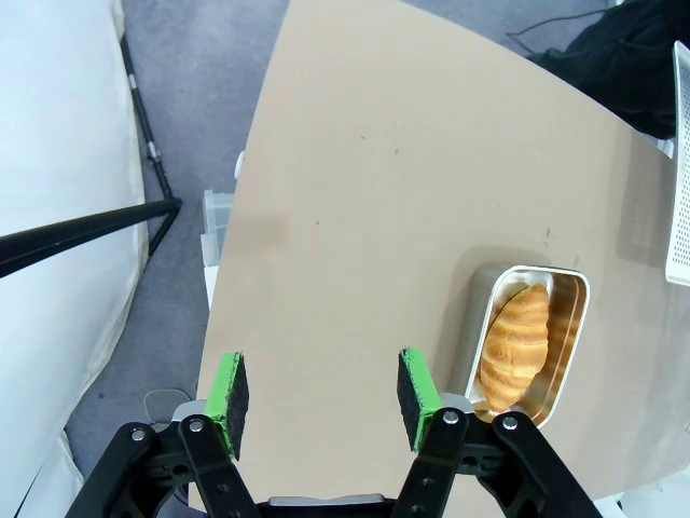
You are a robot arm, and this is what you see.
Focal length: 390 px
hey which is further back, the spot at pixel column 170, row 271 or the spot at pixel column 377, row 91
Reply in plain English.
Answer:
The spot at pixel column 170, row 271, I'd say.
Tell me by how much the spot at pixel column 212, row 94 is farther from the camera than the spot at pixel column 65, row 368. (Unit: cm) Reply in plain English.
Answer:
33.1 cm, approximately.
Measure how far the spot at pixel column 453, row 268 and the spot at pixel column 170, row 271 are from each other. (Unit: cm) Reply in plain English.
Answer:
approx 121.1 cm
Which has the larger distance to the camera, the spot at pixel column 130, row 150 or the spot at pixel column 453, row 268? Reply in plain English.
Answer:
I'd go with the spot at pixel column 130, row 150.
